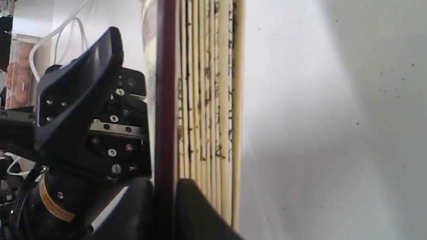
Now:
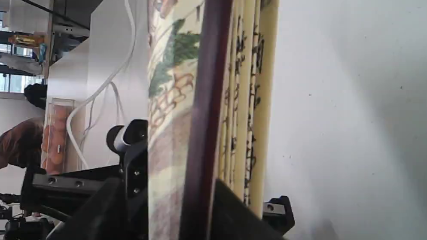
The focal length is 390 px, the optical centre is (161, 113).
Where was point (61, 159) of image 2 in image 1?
[26, 97]
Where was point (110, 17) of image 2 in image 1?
out of view
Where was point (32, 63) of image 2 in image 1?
out of view
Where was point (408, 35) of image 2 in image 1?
out of view
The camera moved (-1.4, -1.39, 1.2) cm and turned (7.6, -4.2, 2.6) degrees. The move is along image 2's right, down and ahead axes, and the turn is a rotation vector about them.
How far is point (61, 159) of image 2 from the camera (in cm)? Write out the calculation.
Match in image 1: (26, 97)
Lens distortion: small
Without the rotation = (26, 97) rotated by (-7.6, 4.2, -2.6) degrees = (57, 154)
Shift in y = 154 - 159 = -5 px, too small to triangulate
Depth by eye ≈ 137.3 cm
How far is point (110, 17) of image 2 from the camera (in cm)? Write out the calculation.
Match in image 1: out of view, so can't triangulate
Depth by eye ≈ 85.5 cm
